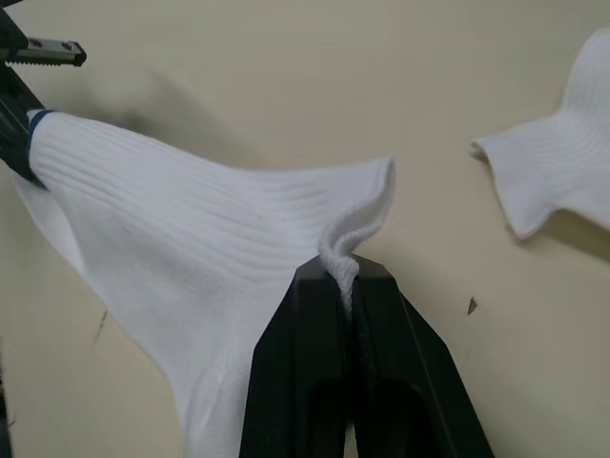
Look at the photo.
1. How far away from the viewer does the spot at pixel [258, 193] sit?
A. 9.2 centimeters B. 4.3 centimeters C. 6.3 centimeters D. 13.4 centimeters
D
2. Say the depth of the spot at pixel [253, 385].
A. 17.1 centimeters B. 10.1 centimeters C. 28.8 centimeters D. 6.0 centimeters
D
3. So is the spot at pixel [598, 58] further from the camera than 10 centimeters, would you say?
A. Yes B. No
A
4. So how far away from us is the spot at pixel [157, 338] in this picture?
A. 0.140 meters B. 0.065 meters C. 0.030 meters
A
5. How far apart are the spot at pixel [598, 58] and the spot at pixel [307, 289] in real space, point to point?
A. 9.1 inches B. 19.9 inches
A
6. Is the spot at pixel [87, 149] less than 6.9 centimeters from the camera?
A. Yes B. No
B
